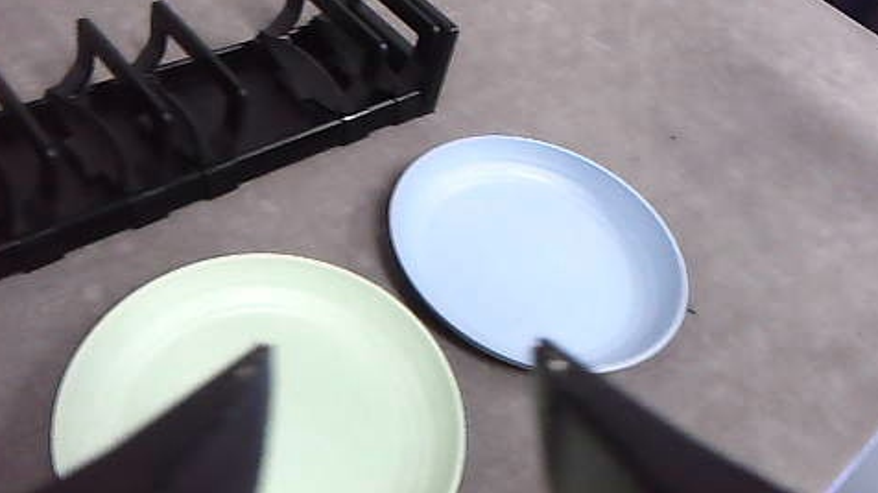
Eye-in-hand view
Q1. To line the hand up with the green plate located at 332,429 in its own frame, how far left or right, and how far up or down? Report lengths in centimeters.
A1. left by 3.7 centimetres / down by 19.6 centimetres

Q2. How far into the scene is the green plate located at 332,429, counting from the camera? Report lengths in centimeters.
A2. 44.1 centimetres

